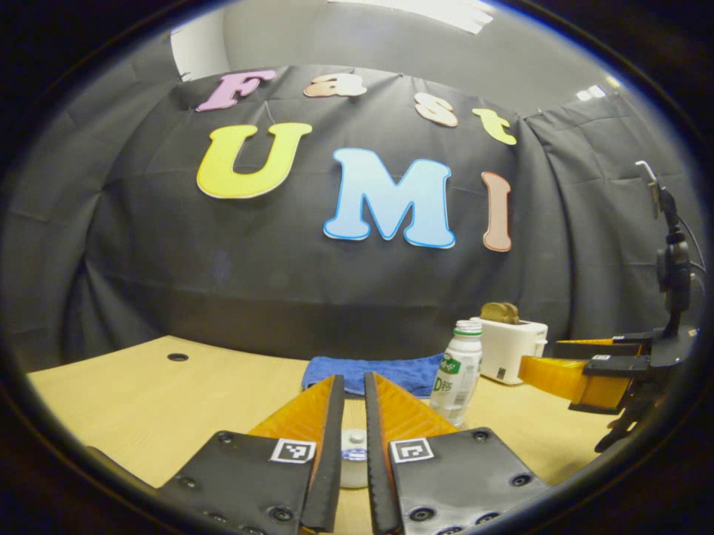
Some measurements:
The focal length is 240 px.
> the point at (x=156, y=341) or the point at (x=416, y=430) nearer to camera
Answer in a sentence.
Of the point at (x=156, y=341) and the point at (x=416, y=430), the one in front from the camera's view is the point at (x=416, y=430).
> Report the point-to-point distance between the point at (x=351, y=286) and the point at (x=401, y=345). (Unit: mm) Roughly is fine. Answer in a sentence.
The point at (x=351, y=286) and the point at (x=401, y=345) are 240 mm apart.
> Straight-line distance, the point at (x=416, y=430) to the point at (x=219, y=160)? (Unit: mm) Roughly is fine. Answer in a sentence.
Between the point at (x=416, y=430) and the point at (x=219, y=160), the distance is 831 mm.
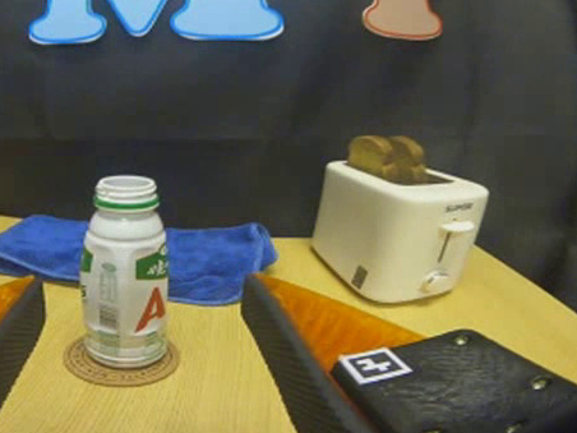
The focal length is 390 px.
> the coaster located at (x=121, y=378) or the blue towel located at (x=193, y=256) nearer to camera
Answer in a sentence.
Of the coaster located at (x=121, y=378) and the blue towel located at (x=193, y=256), the one in front from the camera's view is the coaster.
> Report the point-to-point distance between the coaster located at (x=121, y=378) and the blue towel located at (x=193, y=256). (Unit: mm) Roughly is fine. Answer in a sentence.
The coaster located at (x=121, y=378) and the blue towel located at (x=193, y=256) are 228 mm apart.
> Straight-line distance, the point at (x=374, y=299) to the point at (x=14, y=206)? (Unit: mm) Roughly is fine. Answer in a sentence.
Between the point at (x=374, y=299) and the point at (x=14, y=206), the distance is 559 mm.
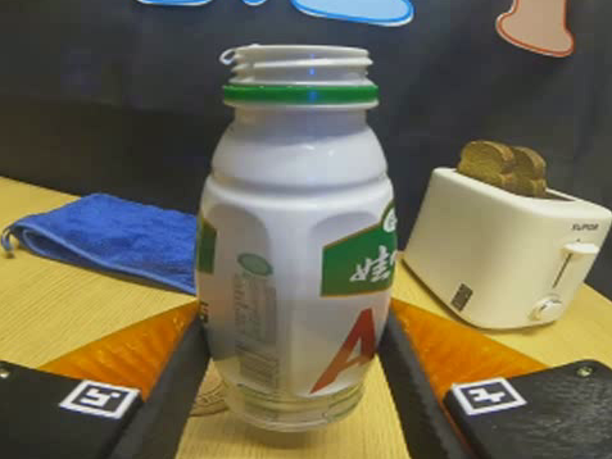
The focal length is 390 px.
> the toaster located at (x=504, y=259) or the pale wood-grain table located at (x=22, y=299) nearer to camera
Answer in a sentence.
Of the toaster located at (x=504, y=259) and the pale wood-grain table located at (x=22, y=299), the one in front from the camera's view is the pale wood-grain table.
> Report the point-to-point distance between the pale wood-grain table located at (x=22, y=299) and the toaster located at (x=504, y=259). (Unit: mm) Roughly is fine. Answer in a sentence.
The pale wood-grain table located at (x=22, y=299) and the toaster located at (x=504, y=259) are 388 mm apart.
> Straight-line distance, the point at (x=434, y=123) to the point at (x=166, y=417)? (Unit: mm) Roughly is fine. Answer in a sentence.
Between the point at (x=434, y=123) and the point at (x=166, y=417), the distance is 478 mm.
